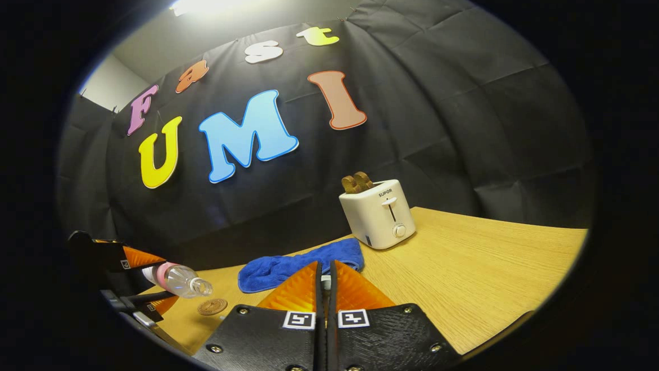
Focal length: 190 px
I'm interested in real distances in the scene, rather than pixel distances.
the spot at pixel (405, 116) to the spot at pixel (454, 106) dist: 21.7 cm
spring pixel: not found
pixel of the white toaster: (379, 213)
